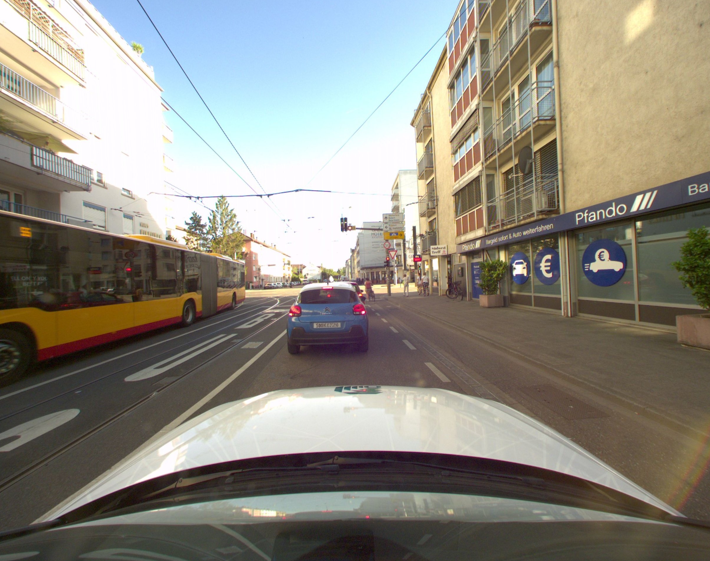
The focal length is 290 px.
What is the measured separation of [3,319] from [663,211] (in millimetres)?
12613

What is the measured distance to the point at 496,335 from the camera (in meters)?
6.59

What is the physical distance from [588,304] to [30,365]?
12203 mm

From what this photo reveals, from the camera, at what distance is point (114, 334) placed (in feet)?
22.1

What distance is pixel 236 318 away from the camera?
12.0 m

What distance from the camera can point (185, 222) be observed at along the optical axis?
5858 cm

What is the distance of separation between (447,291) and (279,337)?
11472 mm

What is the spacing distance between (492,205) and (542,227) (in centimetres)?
297

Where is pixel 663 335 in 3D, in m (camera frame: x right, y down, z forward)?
(5.92, 1.03, 5.51)

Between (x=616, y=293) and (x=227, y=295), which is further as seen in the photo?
(x=227, y=295)

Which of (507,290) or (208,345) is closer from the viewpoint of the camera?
(208,345)

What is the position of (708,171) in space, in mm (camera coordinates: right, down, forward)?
(5802, -1764, 4684)

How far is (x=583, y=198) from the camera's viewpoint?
7.64 m

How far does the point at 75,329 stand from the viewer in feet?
18.6

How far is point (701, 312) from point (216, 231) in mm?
63956

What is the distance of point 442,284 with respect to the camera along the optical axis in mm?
18858

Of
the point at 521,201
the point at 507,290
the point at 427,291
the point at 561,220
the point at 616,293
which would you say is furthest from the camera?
the point at 427,291

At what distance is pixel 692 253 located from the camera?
4.61 metres

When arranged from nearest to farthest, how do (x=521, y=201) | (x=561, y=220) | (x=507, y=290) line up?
(x=561, y=220) → (x=521, y=201) → (x=507, y=290)

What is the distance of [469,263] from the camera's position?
1470 centimetres

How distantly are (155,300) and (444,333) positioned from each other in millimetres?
8310

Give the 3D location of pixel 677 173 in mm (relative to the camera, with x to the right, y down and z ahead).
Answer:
(6236, -2041, 5519)

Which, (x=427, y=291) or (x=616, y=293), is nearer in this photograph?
(x=616, y=293)
